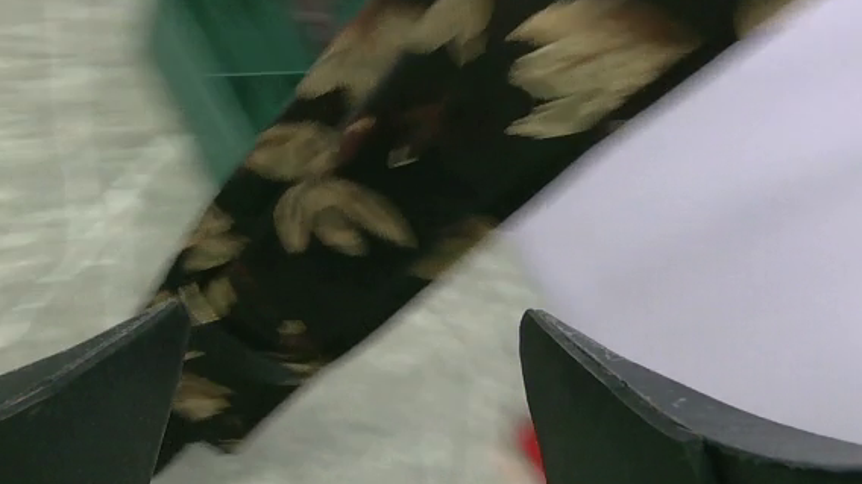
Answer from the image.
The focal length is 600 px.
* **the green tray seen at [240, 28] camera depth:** 49.1 cm.
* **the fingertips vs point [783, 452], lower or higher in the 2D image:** Higher.
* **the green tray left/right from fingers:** Left by 11.0 cm.
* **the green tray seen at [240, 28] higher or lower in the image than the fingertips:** Higher.
